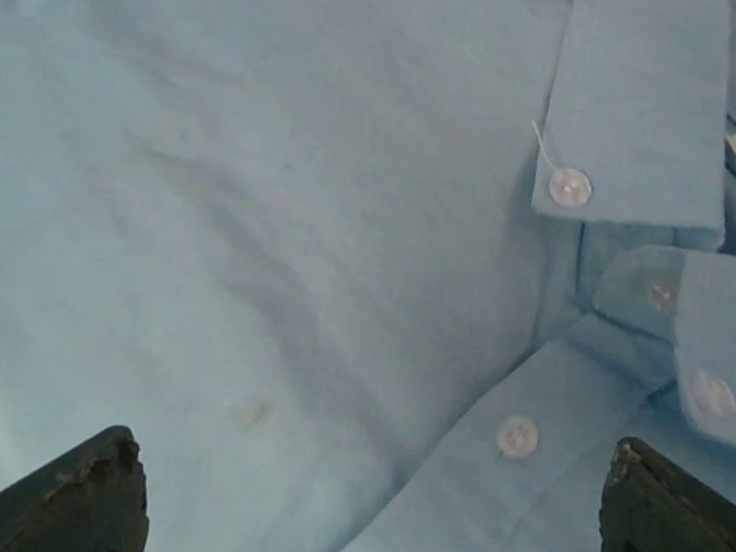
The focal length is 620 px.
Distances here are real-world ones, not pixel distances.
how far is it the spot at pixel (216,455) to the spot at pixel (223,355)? 2.7 cm
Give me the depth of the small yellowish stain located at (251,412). 17.1 cm
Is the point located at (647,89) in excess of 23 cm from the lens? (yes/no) no
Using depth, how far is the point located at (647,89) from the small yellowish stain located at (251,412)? 14.5 cm
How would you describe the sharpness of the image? Soft and slightly blurry
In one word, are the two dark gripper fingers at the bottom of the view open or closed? Open
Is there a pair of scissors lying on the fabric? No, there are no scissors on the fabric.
